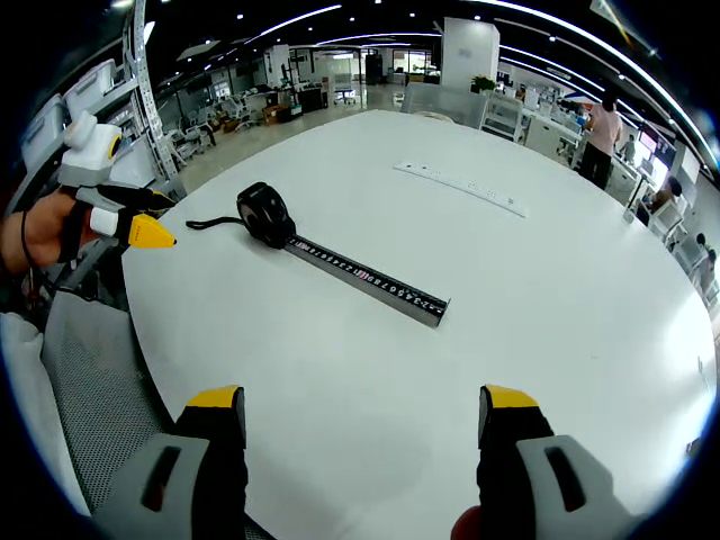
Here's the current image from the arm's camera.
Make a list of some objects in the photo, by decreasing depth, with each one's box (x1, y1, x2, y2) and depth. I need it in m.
1. brown cardboard box: [263, 105, 287, 125], 3.591 m
2. gray mesh chair: [400, 82, 487, 128], 0.823 m
3. white power strip: [394, 162, 528, 218], 0.429 m
4. black tape measure: [186, 182, 448, 327], 0.282 m

